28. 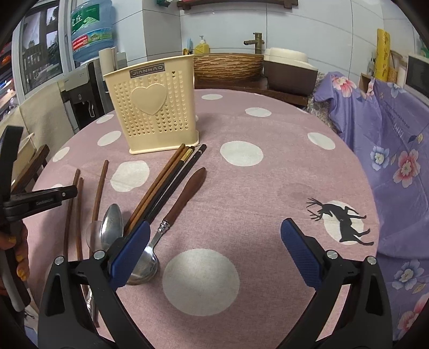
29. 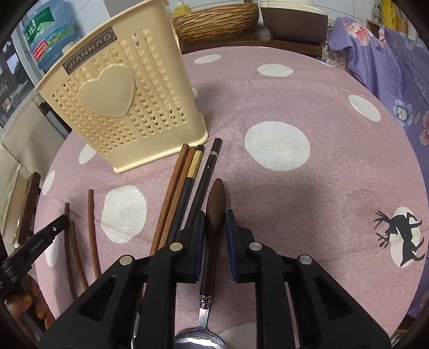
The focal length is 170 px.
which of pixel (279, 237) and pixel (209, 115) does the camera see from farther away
pixel (209, 115)

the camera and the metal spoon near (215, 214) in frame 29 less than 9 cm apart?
No

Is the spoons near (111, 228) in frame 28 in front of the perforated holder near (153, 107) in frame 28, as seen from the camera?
Yes

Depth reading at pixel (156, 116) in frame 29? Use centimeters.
14.0

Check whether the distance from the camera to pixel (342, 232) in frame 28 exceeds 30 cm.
No

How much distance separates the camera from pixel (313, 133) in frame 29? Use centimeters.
15.8

